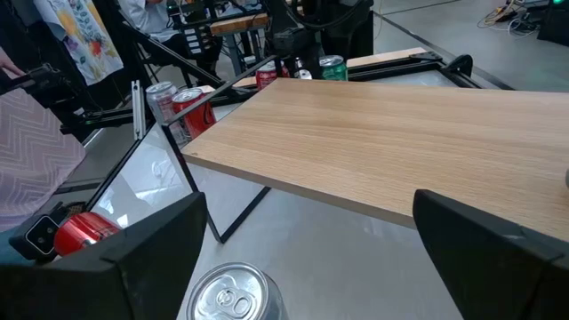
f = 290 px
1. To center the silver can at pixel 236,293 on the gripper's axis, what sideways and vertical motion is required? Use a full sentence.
The sideways and vertical offset from the gripper's axis to the silver can at pixel 236,293 is 0.042 m left and 0.089 m down.
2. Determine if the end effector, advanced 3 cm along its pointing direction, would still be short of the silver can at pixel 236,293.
yes
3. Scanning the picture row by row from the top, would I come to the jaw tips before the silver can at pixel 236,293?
Yes.
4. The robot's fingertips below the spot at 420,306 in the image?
No.
